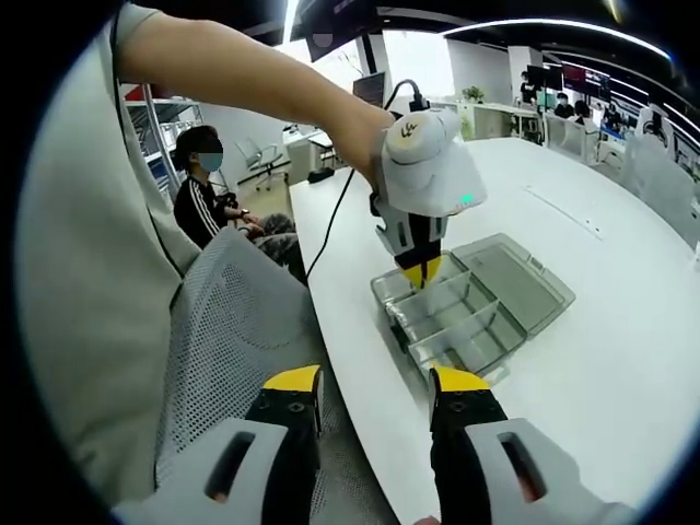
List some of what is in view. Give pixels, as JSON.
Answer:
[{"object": "grey mesh chair", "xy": [235, 317]}]

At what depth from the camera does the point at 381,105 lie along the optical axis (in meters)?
0.749

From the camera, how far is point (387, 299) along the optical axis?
30.3 cm

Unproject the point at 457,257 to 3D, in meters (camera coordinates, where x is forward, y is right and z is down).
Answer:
(0.302, 0.125, -0.011)

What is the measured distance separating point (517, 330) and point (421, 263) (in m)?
0.133

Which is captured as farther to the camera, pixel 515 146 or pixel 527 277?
pixel 515 146

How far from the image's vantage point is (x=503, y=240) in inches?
12.69

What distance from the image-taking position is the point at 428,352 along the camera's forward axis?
226 millimetres

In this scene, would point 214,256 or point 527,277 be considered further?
point 527,277

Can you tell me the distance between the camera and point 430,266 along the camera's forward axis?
256mm

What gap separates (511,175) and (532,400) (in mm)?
633

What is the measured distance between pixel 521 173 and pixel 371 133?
64.8 cm

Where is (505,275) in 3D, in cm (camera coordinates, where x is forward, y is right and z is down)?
(28.2, 19.4, 1.3)

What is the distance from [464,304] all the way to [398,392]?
142 mm

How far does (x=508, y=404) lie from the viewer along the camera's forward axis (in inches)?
6.93

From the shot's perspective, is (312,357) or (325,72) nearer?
(312,357)

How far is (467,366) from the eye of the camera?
221 millimetres

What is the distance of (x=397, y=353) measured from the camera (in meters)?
0.254
